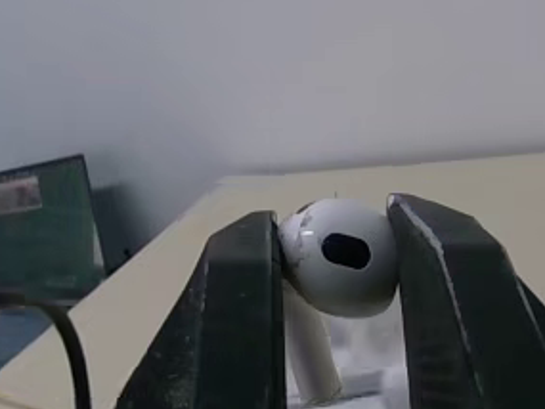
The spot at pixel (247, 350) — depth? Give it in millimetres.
Approximately 68 millimetres.
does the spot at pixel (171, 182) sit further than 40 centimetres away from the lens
Yes.
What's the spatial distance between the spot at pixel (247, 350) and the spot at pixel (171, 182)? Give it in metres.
Approximately 0.922 metres.
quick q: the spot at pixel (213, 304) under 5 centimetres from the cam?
No.
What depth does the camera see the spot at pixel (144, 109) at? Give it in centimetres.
Approximately 93.6 centimetres.
